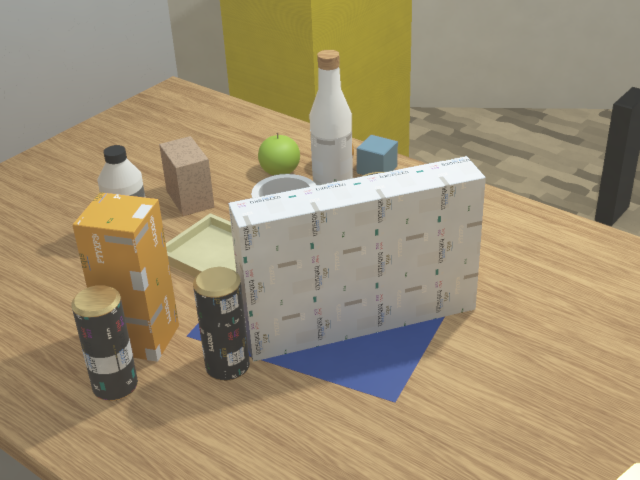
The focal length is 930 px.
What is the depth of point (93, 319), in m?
0.992
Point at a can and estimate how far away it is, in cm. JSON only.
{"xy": [105, 342], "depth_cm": 101.3}
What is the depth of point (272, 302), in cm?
107.0
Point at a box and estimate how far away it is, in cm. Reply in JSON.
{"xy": [358, 255], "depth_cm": 107.0}
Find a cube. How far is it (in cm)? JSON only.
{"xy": [377, 155], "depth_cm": 141.6}
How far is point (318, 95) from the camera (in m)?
1.302
